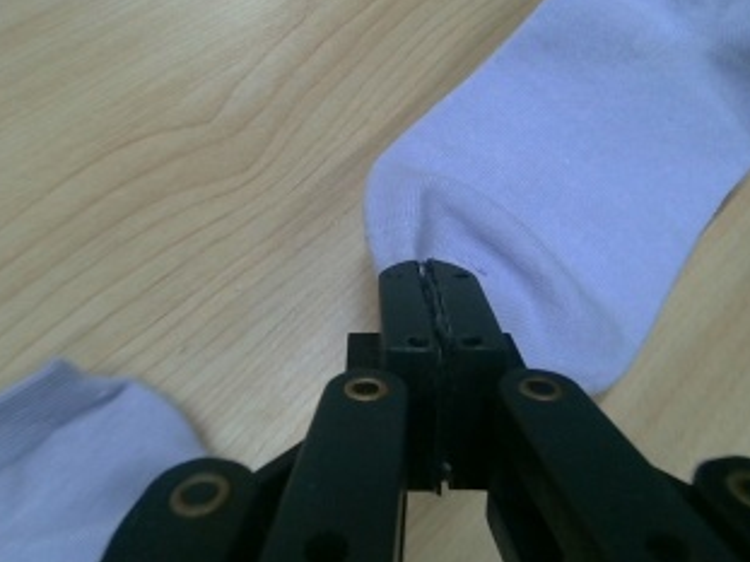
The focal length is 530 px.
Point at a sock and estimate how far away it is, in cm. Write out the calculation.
Location: (558, 177)
Edge pixels: (501, 47), (711, 214)
Size in pixels = √((711 - 501)² + (214 - 47)²) = 268 px
True size ≈ 9.0 cm
Depth = focal length × true size / size in pixels = 530 × 9.0 / 268 = 17.8 cm
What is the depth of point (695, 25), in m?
0.18
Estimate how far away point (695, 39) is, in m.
0.18
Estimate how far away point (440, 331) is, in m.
0.09
